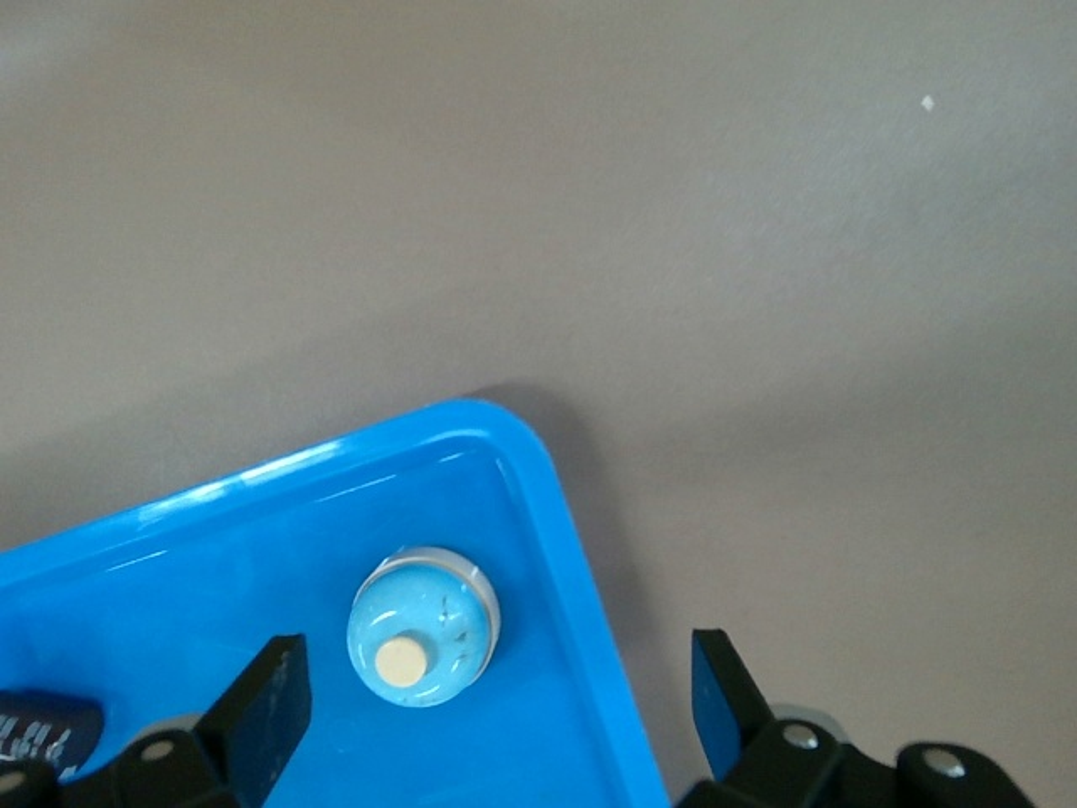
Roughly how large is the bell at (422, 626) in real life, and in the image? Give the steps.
Real size ≈ 6.3 cm
Edges: (387, 699), (459, 554)
Size in pixels = √((459 - 387)² + (699 - 554)²) = 162 px
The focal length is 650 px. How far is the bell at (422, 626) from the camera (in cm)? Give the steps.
Depth = focal length · real size / size in pixels = 650 · 6.3 / 162 = 25.3 cm
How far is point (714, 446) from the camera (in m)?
0.27
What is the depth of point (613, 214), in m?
0.27
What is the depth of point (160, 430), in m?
0.30
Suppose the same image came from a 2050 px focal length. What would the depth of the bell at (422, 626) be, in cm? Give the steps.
Depth = focal length · real size / size in pixels = 2050 · 6.3 / 162 = 79.7 cm
